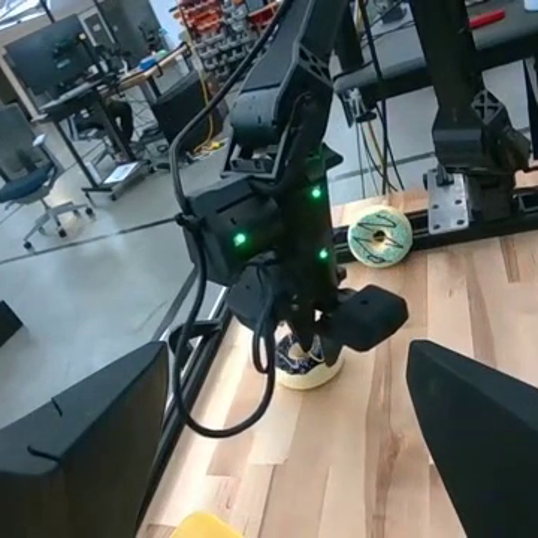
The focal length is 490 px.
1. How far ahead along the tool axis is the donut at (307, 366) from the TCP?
362mm.
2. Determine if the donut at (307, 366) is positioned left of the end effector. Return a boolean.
False
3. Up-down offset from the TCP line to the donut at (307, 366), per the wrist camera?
Down by 218mm.
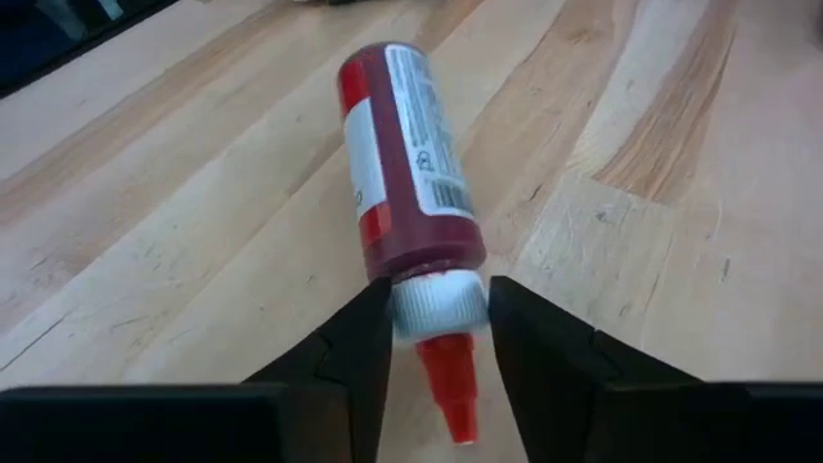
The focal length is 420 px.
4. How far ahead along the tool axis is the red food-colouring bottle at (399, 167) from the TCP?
12mm.
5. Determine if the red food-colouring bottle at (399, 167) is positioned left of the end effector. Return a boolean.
True
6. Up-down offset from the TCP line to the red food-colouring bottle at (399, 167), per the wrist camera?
Up by 33mm.
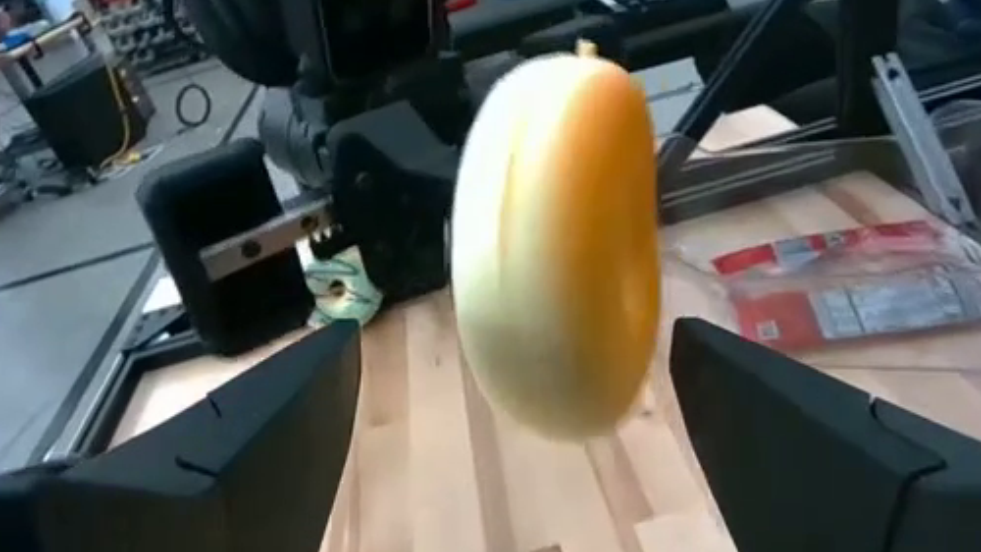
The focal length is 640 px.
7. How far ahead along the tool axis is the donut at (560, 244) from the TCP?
8mm.
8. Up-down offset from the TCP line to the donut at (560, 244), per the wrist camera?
Up by 15mm.
